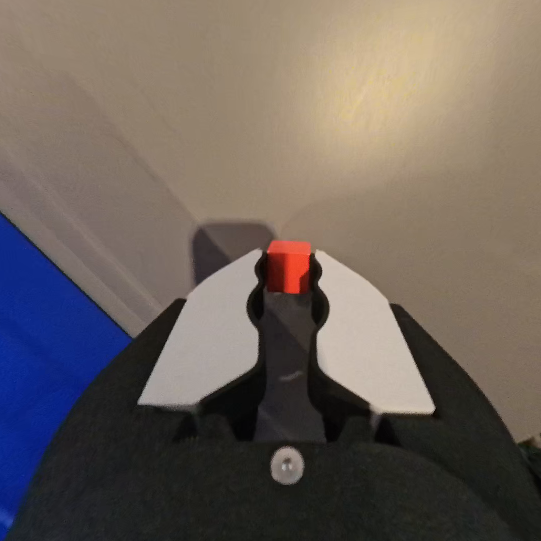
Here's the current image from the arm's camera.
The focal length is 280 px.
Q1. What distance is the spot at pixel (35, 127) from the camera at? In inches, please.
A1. About 6.2 in.

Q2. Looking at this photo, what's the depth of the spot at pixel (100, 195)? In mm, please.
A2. About 166 mm from the camera.

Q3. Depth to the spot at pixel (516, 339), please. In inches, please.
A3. The spot at pixel (516, 339) sits about 6.3 in away.

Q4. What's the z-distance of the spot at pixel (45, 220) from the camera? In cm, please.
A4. It's about 17.5 cm away.

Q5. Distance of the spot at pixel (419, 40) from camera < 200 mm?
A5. yes

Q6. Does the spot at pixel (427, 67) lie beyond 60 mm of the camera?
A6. yes

